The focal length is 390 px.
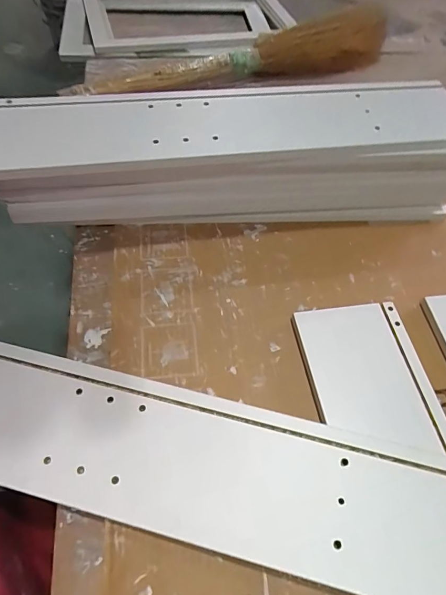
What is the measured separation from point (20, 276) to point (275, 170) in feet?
3.904

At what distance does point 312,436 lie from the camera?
359 millimetres

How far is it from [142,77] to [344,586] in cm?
69.0

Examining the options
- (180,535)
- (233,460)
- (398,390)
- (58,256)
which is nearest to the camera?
(180,535)

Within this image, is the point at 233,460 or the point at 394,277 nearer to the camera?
the point at 233,460

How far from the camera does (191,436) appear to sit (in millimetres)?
358

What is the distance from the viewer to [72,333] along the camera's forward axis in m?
0.432

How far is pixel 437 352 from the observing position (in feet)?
1.437

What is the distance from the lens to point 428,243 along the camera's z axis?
0.526m

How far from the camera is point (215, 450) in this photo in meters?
0.353

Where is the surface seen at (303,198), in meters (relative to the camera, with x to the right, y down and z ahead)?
(0.100, -0.124, 0.494)

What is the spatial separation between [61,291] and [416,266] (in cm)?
116.2

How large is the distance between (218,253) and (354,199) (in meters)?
0.188

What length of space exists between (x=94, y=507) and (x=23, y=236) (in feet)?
4.166

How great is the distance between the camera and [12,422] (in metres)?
0.366

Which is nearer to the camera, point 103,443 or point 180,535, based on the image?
point 180,535

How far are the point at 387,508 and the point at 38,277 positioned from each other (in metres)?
1.317

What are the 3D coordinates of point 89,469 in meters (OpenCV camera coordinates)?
(-0.115, 0.148, 0.342)

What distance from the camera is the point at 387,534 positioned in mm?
315

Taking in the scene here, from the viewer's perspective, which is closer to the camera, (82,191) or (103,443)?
(103,443)

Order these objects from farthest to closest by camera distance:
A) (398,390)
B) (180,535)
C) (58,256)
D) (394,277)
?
(58,256) > (394,277) > (398,390) > (180,535)

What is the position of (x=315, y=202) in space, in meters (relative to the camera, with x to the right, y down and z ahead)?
(0.118, -0.121, 0.502)

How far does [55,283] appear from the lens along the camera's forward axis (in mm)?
1350
